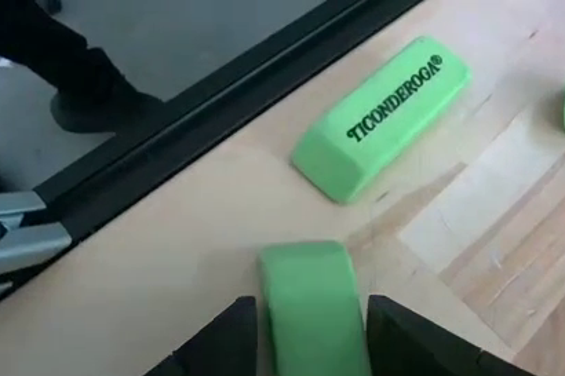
Q: Suppose the image is cut down the middle and the two halves trade places. Would the green block @ x=372, y=124 then sit in the left-hand half?
1: no
2: yes
A: 2
Q: To centre the green block @ x=372, y=124 in the next shot, should the wrist yaw left or right?
1: right
2: left
A: 1
